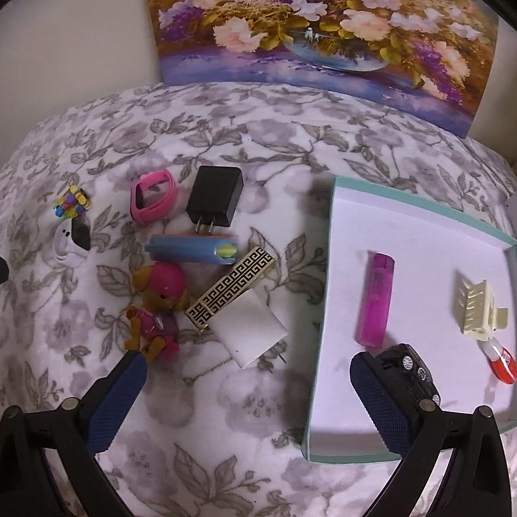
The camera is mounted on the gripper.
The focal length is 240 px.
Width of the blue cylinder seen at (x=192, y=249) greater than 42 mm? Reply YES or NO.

NO.

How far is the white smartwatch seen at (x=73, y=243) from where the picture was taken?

About 20.1 cm.

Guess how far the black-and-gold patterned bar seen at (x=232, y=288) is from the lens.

About 18.7 cm.

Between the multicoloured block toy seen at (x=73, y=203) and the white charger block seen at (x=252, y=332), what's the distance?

About 25.0 cm.

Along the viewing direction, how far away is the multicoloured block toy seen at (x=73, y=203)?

About 22.4 cm.

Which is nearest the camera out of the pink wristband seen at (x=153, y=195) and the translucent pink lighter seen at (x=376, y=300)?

The translucent pink lighter.

